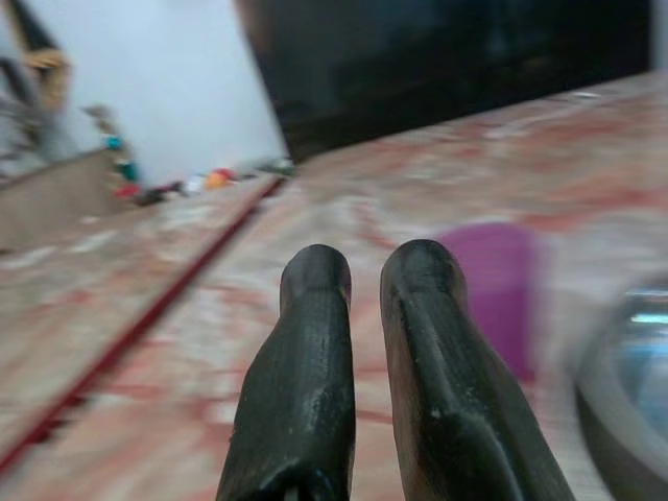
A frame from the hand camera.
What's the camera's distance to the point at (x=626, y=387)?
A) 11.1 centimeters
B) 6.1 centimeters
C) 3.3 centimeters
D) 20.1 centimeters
D)

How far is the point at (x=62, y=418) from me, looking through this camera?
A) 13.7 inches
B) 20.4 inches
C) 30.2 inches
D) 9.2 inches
A)

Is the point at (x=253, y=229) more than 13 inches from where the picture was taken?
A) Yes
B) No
A)

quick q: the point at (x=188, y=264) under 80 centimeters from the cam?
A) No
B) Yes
B)

